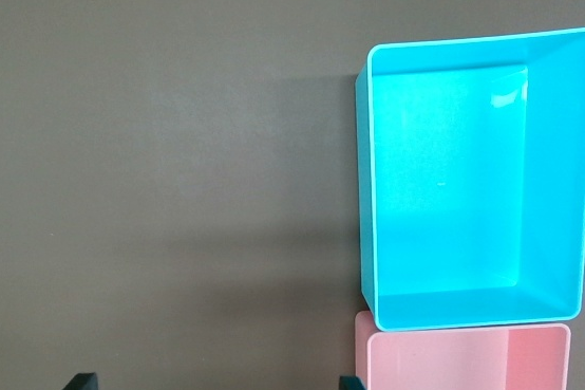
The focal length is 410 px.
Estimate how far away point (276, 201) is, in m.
0.557
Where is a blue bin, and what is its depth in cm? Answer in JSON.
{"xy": [471, 124], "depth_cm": 53.4}
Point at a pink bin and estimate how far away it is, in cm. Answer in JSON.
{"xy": [480, 388], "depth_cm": 59.6}
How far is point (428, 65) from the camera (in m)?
0.489
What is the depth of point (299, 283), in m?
0.576
